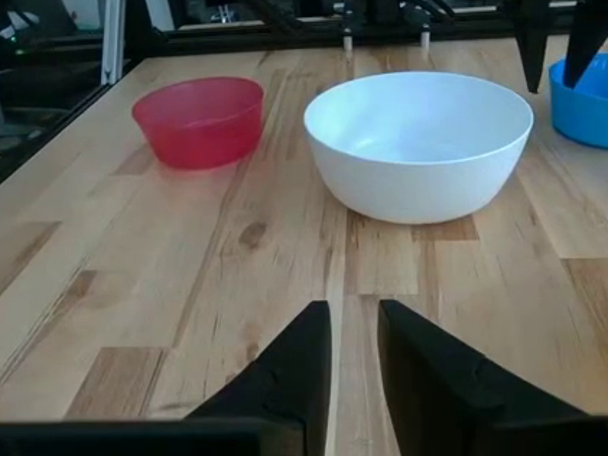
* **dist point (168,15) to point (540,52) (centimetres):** 59.7
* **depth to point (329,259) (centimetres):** 31.0
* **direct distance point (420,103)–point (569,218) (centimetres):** 15.4
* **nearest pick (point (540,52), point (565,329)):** point (565,329)
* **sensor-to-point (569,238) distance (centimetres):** 30.4
